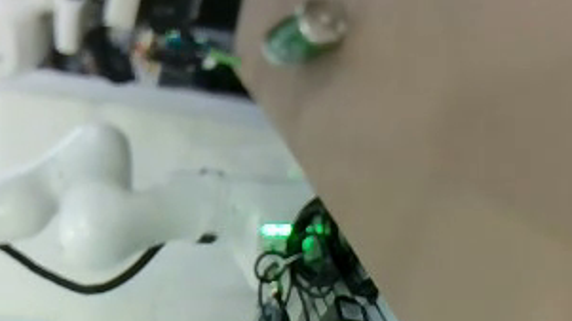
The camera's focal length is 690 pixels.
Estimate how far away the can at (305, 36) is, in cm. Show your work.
True size ≈ 5.1 cm
Opposite edges: (292, 15), (318, 55)
Size in pixels = √((318 − 292)² + (55 − 15)²) = 48 px
Distance = focal length × true size / size in pixels = 690 × 5.1 / 48 = 73.3 cm
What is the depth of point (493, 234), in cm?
41.3
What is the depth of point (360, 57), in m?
0.643
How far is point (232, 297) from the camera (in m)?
2.245
